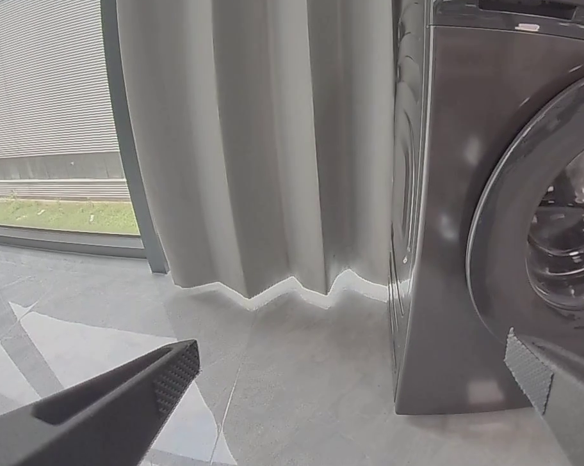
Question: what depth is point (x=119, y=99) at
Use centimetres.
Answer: The distance between the camera and point (x=119, y=99) comes out to 85.4 cm.

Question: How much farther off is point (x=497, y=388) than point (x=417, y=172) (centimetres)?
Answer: The extra depth of point (x=497, y=388) over point (x=417, y=172) is 14.9 cm.

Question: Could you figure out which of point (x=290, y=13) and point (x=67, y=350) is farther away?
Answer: Between point (x=290, y=13) and point (x=67, y=350), the one lying at greater depth is point (x=67, y=350).

